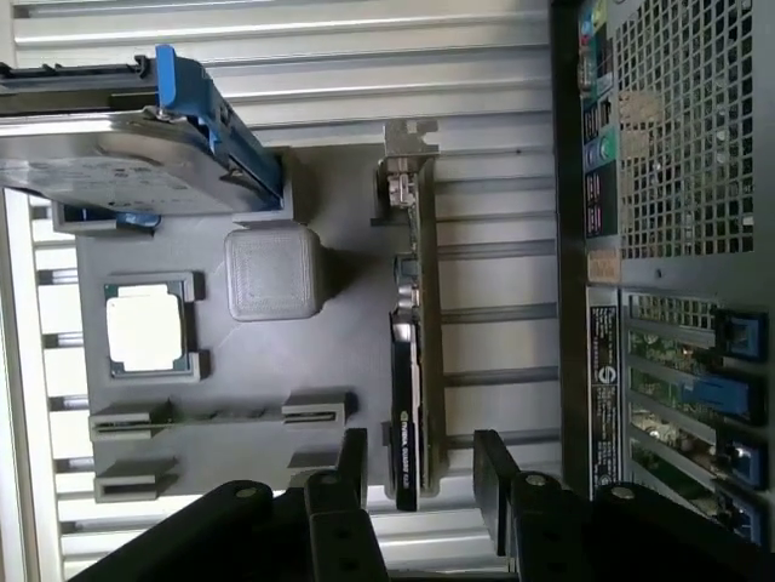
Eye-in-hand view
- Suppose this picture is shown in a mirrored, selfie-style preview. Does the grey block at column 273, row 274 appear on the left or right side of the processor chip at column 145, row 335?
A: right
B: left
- B
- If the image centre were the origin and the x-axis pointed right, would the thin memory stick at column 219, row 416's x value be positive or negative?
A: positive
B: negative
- B
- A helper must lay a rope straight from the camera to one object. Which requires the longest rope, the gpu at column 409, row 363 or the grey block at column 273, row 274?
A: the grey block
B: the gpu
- B
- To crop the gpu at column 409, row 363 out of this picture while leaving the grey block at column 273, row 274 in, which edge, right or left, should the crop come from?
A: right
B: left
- A
